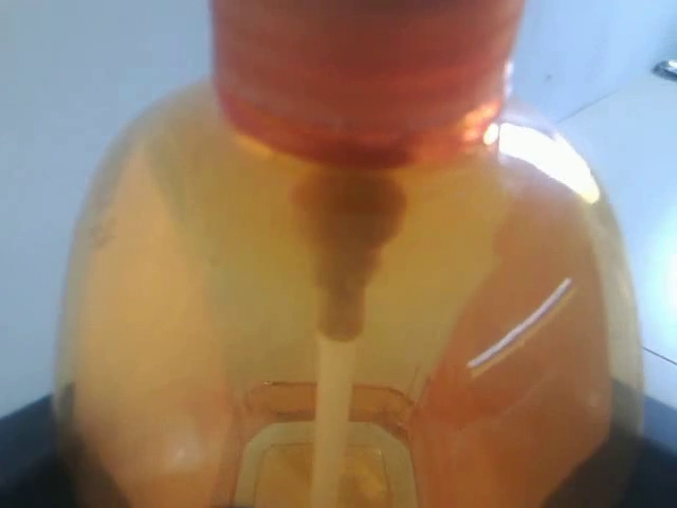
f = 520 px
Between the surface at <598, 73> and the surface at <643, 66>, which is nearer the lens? the surface at <598, 73>
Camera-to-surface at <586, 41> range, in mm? ~943 millimeters
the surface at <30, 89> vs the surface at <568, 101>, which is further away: the surface at <568, 101>
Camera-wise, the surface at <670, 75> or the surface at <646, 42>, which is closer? the surface at <646, 42>
